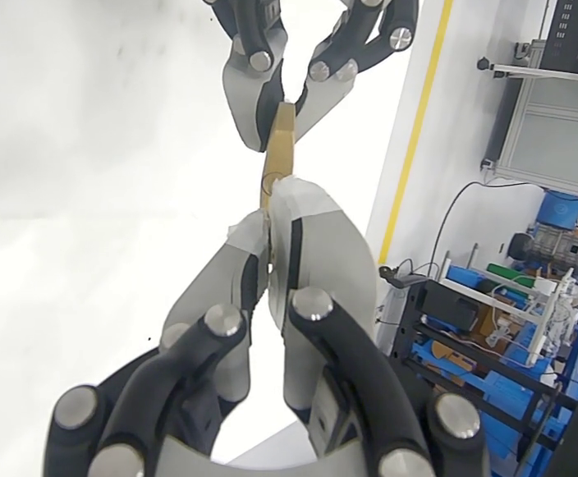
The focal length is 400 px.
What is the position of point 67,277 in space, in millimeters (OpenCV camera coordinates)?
(-148, 27, 249)

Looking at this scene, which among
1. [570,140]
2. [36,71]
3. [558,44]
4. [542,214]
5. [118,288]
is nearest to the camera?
[36,71]

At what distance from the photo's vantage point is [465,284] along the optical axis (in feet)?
10.63

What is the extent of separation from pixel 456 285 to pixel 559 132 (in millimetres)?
1296

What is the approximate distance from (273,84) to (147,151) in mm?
138

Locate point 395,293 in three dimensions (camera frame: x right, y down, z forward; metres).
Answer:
(0.677, 0.349, 2.613)

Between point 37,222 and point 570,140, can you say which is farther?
point 570,140

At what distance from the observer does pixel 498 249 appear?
4.66 meters

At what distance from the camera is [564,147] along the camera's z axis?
2846 mm

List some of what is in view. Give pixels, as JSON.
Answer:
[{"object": "brass lock", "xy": [281, 148]}]

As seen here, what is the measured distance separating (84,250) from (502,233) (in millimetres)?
4917

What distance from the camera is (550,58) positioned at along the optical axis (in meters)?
2.34

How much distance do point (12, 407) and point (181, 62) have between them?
268mm

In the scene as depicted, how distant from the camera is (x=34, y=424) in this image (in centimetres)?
27.2

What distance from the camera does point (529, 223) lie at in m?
5.60

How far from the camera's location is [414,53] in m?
1.92

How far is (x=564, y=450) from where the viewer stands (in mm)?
1918

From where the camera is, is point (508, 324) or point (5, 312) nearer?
point (5, 312)
